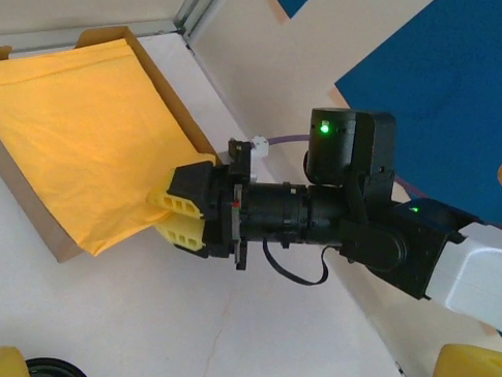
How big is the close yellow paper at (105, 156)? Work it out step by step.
Physical size ~ 21.2 cm
Endpoints: (41, 56), (150, 225)
Size in pixels = sqrt((150 - 41)**2 + (225 - 56)**2) = 201 px
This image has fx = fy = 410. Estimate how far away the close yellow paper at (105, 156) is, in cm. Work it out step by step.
Depth = focal length * physical size / size in pixels = 410 * 21.2 / 201 = 43.2 cm
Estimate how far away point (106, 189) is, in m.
0.410
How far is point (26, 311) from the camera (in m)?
0.360
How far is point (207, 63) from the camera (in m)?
0.692
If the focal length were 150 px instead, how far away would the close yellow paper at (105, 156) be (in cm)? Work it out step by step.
Depth = focal length * physical size / size in pixels = 150 * 21.2 / 201 = 15.8 cm
